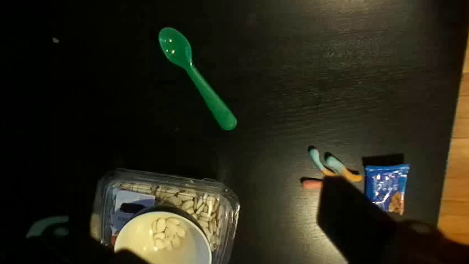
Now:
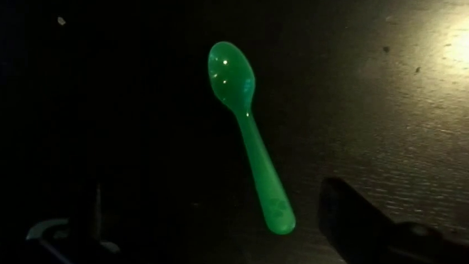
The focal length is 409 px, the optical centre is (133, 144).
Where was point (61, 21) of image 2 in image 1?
[55, 40]
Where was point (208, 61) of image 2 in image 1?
[159, 43]
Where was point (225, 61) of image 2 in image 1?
[170, 40]
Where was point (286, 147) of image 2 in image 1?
[219, 79]
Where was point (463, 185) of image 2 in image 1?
[316, 71]
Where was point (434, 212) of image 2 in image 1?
[306, 90]
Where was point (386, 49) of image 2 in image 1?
[257, 7]
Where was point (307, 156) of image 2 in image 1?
[232, 80]
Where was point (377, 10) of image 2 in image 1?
out of view
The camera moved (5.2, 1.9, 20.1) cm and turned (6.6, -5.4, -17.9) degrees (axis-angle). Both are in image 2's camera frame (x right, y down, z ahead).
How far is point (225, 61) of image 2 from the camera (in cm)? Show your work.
Match in image 1: (170, 40)
Lens distortion: small
Without the rotation = (170, 40) rotated by (-6.6, 5.4, 17.9) degrees = (231, 109)
Disparity in y = 109 − 61 = 48 px
Pixels from centre = 109 − 144 = -35 px
Depth = (focal length × move down − pixels from centre × move ahead) / disparity = (409 × 1.9 − (-35) × 20.1) / 48 = (777.1 − (-703.5)) / 48 = 1480.6 / 48 = 30.8 cm
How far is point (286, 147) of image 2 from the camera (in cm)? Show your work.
Match in image 1: (219, 79)
Lens distortion: small
Without the rotation = (219, 79) rotated by (-6.6, 5.4, 17.9) degrees = (268, 161)
Disparity in x = 268 − 286 = -18 px
Pixels from centre = 268 − 133 = 135 px
Depth = (focal length × move right − pixels from centre × move ahead) / disparity = (409 × 5.2 − 135 × 20.1) / (-18) = (2126.8 − 2713.5) / (-18) = -586.7 / (-18) = 32.6 cm
